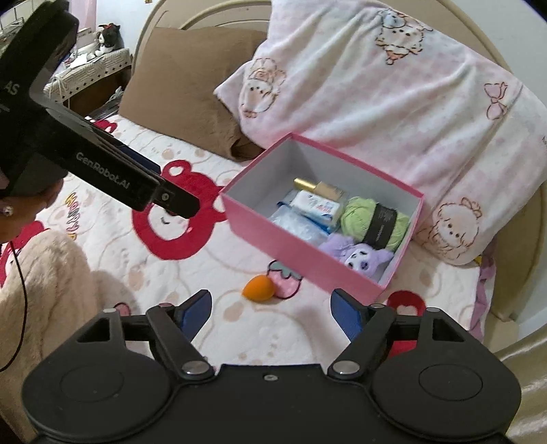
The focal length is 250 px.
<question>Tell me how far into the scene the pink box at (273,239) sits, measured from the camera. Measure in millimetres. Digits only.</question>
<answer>391</answer>
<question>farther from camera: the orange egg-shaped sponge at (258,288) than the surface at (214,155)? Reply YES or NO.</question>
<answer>NO</answer>
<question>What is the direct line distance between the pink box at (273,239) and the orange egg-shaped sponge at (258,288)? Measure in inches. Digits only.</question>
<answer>3.1</answer>
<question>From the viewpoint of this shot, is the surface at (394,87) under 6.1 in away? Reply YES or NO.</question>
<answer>NO</answer>
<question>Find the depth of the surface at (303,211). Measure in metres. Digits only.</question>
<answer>0.459</answer>
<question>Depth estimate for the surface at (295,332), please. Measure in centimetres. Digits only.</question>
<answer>37.4</answer>
